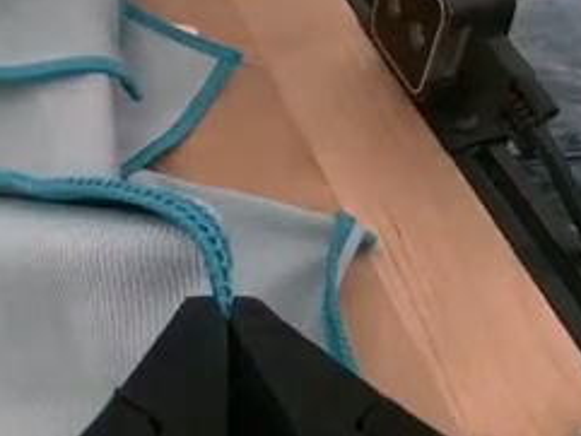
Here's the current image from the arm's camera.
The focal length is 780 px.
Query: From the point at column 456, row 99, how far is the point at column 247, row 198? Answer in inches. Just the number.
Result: 3.4
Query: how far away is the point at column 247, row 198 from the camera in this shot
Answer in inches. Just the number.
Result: 10.4
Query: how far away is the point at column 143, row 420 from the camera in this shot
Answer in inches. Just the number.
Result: 2.7
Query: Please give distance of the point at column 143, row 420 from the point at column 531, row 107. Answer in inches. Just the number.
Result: 8.6
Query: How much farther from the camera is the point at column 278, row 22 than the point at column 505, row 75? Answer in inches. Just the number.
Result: 2.8
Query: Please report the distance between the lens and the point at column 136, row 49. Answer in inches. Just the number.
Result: 12.8
